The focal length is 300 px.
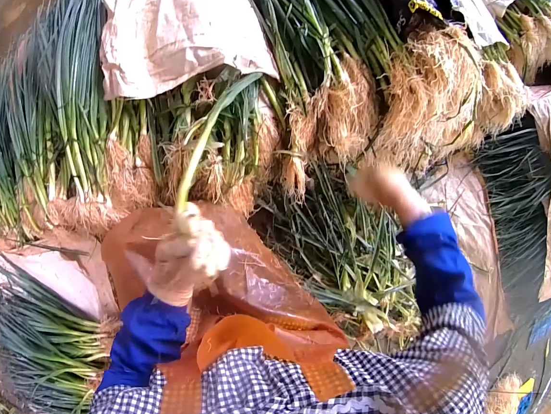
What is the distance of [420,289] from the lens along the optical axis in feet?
1.440

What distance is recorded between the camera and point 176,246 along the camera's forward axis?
0.324 metres

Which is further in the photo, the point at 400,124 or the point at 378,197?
the point at 400,124

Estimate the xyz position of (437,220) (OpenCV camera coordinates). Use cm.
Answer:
(27.1, 2.5, 43.6)

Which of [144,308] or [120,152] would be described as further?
[120,152]

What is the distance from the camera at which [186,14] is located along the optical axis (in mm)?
515

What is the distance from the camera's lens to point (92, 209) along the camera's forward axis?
0.542m

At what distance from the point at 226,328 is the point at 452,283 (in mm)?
347

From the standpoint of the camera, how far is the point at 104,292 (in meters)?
0.829

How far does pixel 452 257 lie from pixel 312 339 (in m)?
0.275

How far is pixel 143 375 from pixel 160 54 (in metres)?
0.596

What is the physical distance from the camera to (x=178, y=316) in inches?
15.24

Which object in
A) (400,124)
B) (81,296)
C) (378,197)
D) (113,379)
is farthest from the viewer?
(81,296)

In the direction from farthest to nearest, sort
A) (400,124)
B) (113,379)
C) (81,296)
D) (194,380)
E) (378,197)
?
(81,296) > (400,124) > (378,197) > (113,379) > (194,380)

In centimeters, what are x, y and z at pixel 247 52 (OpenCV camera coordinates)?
(-4.6, -29.8, 51.1)

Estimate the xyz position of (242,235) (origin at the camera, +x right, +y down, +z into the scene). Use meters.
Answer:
(-0.061, 0.052, 0.546)

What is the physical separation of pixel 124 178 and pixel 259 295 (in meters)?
0.368

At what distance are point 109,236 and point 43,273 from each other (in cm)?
56.2

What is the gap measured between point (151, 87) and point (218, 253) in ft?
1.275

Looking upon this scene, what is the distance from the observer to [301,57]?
584 millimetres

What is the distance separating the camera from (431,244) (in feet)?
1.376

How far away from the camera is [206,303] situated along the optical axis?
22.02 inches

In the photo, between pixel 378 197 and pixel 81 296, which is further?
pixel 81 296
